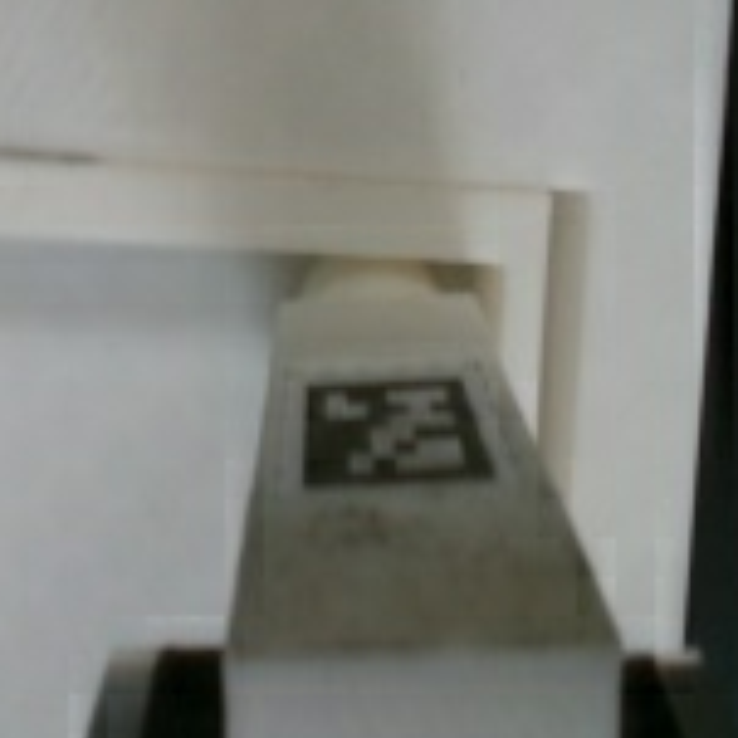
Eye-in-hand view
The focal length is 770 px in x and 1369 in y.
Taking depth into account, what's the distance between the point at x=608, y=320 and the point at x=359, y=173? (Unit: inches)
About 1.7 in
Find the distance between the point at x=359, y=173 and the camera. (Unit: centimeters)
About 11.9 cm
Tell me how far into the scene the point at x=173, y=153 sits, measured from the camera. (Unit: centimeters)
About 11.6 cm
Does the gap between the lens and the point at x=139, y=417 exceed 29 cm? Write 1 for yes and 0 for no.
0
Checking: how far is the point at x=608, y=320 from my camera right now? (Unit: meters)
About 0.126 m
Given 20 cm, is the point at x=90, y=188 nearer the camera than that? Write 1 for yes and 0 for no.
1
